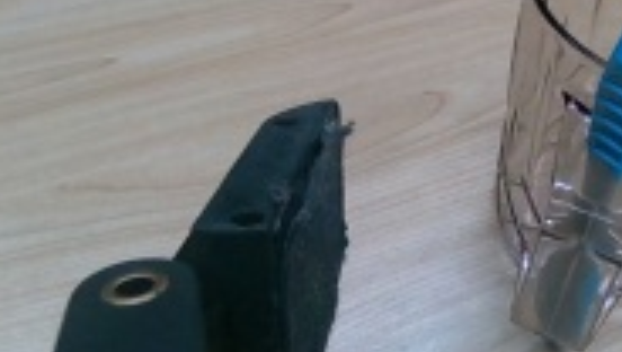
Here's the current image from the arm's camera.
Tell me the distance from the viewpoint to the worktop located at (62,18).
32.0 cm
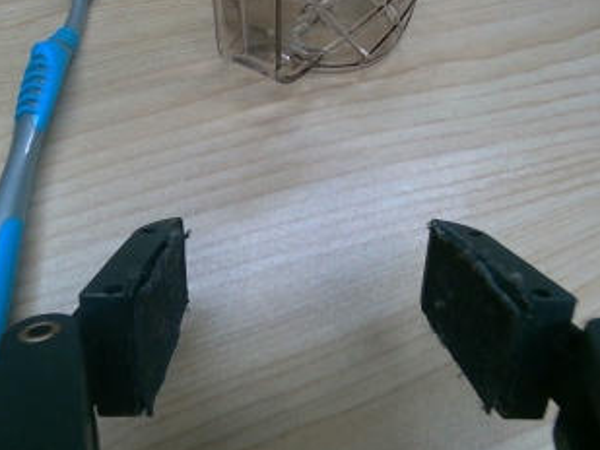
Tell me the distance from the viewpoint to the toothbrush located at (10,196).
10.7 cm
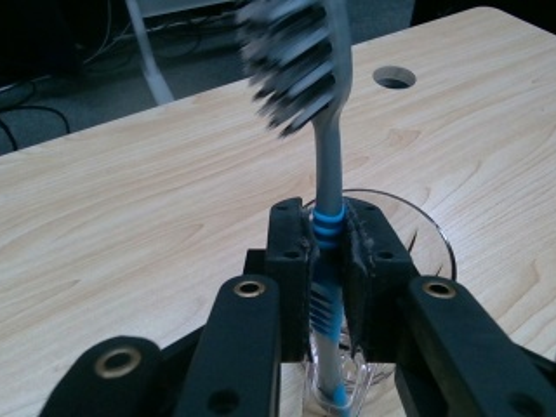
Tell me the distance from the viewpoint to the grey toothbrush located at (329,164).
9.1 cm
